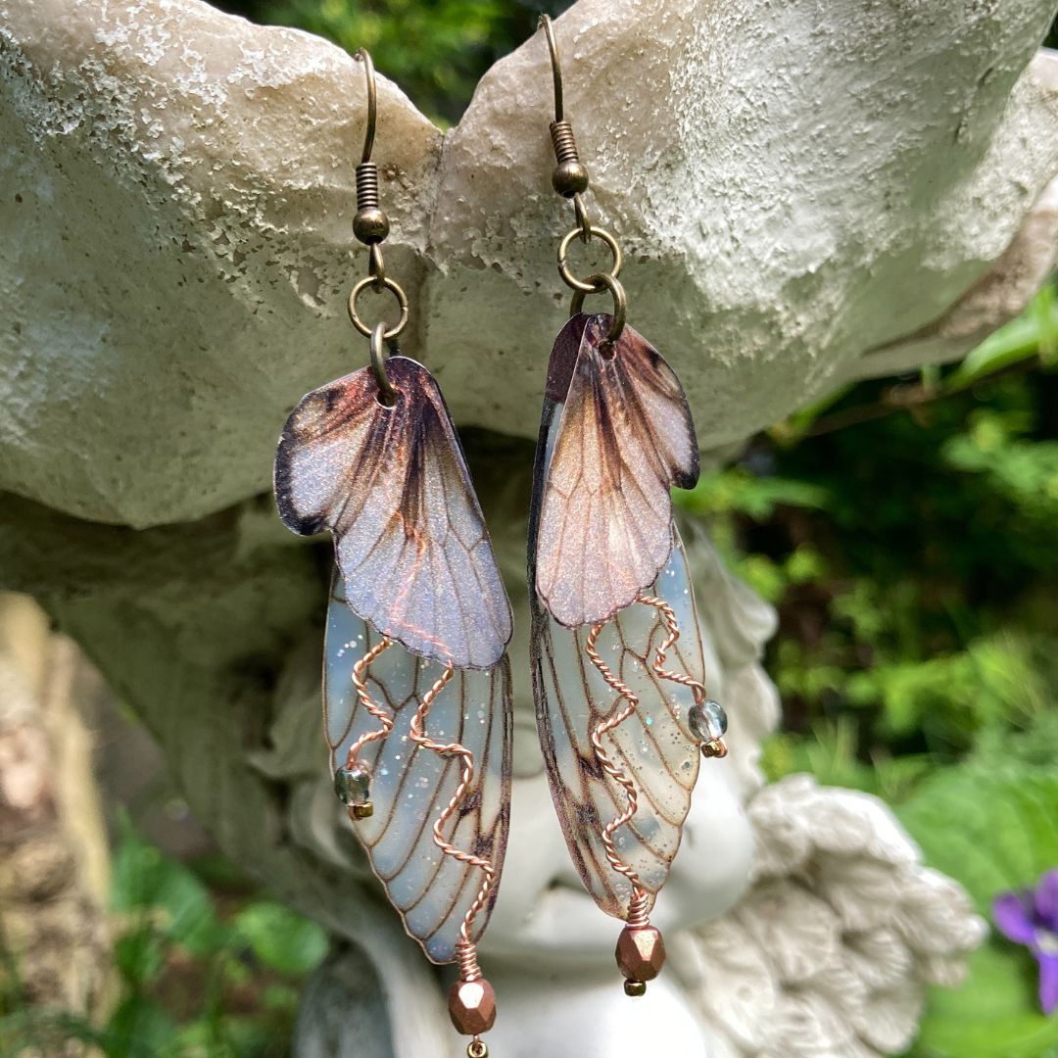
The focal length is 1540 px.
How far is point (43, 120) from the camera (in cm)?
11.7
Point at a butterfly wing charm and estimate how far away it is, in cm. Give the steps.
Pixel: (410, 645)
Endpoints: (364, 369), (461, 975)
Span in pixels = sqrt((461 - 364)^2 + (975 - 369)^2) = 614 px
Actual span: about 5.1 cm
Depth = focal length * actual span / span in pixels = 1540 * 5.1 / 614 = 12.8 cm
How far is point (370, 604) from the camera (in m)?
0.124
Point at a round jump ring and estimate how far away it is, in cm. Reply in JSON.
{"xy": [382, 365], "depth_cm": 12.5}
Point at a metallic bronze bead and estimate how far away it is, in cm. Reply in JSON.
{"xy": [640, 953], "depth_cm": 12.8}
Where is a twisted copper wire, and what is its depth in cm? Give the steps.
Pixel: (442, 819)
Endpoints: (438, 677), (478, 978)
Span in pixels = sqrt((478 - 438)^2 + (978 - 677)^2) = 304 px
Actual span: about 2.5 cm
Depth = focal length * actual span / span in pixels = 1540 * 2.5 / 304 = 12.7 cm
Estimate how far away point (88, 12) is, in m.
0.113
